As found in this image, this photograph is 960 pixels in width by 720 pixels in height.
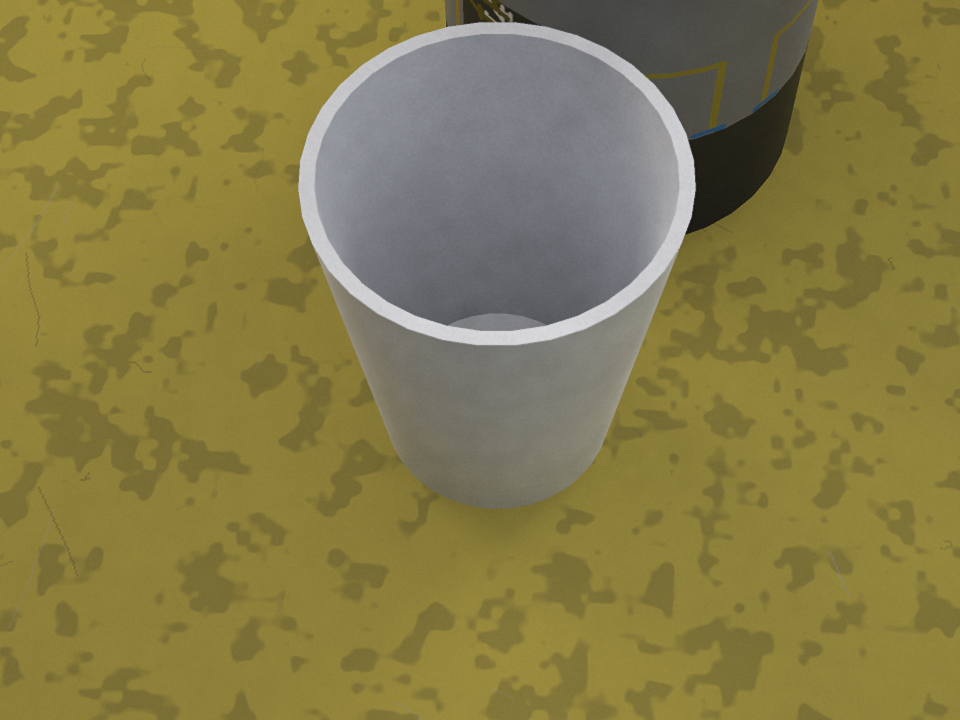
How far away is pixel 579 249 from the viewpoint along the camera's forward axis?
0.392 metres

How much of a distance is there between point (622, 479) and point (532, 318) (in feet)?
0.149

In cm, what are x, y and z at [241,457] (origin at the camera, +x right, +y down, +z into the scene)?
(-5.5, 2.2, 40.7)

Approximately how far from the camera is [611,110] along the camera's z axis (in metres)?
0.354

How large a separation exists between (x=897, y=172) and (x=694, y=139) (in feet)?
0.234

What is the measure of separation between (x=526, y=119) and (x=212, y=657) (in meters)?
0.134

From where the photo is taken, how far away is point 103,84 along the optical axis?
46.2 centimetres

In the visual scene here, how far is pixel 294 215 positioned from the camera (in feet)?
1.446

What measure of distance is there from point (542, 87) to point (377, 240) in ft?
0.160

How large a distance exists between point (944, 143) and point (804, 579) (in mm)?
128

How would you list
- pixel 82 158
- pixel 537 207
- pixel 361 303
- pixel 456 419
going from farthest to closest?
pixel 82 158 > pixel 537 207 > pixel 456 419 > pixel 361 303

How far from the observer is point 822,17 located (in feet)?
1.545

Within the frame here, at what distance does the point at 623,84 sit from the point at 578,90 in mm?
13

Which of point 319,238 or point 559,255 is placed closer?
point 319,238

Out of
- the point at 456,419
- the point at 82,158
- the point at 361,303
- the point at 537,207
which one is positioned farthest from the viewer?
the point at 82,158

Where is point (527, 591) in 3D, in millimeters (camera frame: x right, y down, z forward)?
(10, 51, 390)

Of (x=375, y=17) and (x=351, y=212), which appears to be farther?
(x=375, y=17)

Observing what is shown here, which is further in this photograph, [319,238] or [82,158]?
[82,158]

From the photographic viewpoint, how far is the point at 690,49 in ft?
1.224

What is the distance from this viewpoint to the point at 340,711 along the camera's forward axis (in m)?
0.377

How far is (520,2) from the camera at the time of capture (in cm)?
37.2

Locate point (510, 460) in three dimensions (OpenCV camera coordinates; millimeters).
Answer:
(6, 21, 370)

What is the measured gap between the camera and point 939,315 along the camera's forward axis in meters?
0.424
